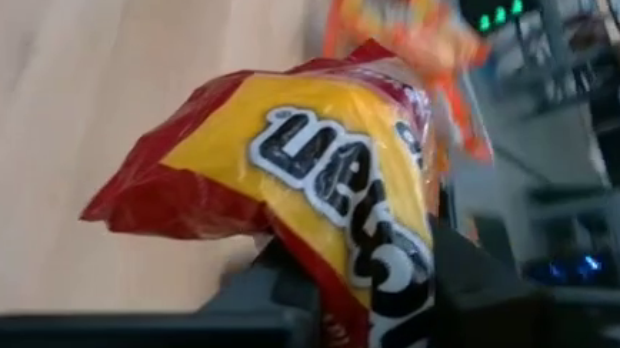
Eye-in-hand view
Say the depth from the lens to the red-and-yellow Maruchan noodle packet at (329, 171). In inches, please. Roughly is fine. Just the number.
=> 3
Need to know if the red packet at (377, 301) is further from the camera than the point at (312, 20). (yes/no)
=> No
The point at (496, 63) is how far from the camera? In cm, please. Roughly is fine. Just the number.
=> 354
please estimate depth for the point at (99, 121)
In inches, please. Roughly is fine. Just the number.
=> 12
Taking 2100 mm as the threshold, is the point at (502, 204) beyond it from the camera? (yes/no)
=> Yes
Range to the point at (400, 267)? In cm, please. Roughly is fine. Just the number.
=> 7
